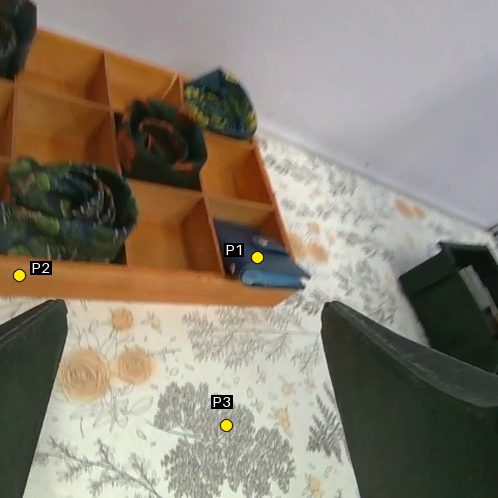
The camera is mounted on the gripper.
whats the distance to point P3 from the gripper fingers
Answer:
Approximately 24.2 cm
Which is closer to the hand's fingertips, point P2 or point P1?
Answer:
Point P2
